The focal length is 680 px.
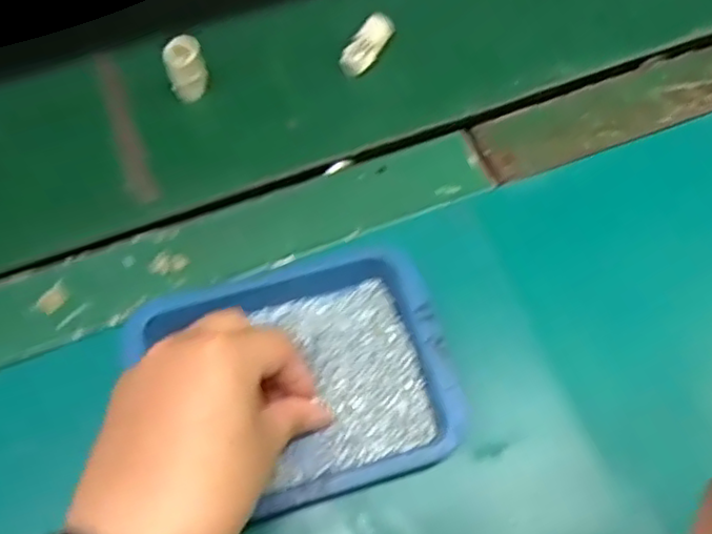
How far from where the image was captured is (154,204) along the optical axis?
1.407 ft

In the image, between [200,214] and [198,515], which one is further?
[200,214]

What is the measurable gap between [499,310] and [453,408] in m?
0.083

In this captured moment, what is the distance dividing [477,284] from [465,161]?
0.270ft

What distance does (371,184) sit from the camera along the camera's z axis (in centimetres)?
42.5

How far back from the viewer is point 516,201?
41.5 centimetres

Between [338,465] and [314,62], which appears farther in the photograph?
[314,62]

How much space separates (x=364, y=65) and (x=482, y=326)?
19.8cm

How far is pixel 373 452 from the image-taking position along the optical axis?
346mm

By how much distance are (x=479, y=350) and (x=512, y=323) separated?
2.7cm

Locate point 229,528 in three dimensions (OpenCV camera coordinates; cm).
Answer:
(-4.7, 9.8, 26.0)

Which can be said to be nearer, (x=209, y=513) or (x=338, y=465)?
(x=209, y=513)

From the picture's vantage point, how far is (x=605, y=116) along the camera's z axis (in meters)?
0.443

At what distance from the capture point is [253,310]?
1.252ft

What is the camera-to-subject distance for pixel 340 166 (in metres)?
0.447

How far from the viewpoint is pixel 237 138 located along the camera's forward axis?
0.466 metres

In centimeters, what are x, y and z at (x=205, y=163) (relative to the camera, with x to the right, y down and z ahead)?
(-9.8, -6.8, 45.3)

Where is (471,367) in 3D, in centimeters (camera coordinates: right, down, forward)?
(6.6, 5.7, 38.8)

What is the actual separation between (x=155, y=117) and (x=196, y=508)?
0.290 metres

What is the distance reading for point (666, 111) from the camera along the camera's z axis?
446 mm

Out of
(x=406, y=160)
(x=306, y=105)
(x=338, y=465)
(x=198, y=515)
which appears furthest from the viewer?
(x=306, y=105)

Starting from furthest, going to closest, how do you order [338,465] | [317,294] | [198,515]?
[317,294], [338,465], [198,515]

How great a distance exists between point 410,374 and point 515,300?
0.085 m
